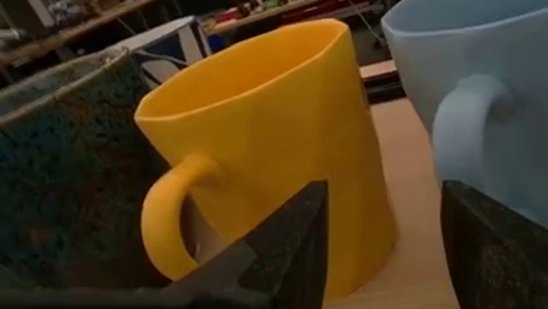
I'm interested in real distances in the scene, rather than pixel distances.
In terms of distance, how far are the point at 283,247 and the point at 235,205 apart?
4.05 inches

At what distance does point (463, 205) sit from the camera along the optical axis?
0.284ft

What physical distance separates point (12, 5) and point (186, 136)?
224.64 inches

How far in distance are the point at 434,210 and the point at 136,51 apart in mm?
186

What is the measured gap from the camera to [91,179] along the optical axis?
215mm

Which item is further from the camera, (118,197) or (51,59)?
(51,59)

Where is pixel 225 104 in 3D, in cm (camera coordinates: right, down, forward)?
(-1.5, -1.6, 15.6)

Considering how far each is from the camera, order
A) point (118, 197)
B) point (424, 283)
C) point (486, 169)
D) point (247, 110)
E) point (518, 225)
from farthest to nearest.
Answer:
point (118, 197) > point (424, 283) > point (247, 110) > point (486, 169) > point (518, 225)

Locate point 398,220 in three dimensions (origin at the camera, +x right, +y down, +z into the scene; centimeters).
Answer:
(6.2, 3.3, 22.9)

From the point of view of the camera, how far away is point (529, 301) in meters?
0.063

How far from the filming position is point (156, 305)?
37mm

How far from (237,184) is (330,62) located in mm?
54

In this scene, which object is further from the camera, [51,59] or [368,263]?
[51,59]

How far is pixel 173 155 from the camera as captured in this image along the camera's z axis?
0.174 m

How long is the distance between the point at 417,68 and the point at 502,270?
0.088m

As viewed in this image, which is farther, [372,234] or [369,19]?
[369,19]

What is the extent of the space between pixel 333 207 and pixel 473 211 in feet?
0.324

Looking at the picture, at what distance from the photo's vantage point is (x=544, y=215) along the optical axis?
5.71 inches

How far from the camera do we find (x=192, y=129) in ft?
0.533

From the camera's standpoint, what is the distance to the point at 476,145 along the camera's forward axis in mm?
113

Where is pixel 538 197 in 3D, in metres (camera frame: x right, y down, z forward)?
(0.086, 0.014, 0.141)

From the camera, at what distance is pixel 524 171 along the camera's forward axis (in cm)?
13.6

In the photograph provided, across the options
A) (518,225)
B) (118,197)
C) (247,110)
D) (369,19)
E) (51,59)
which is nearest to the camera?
(518,225)
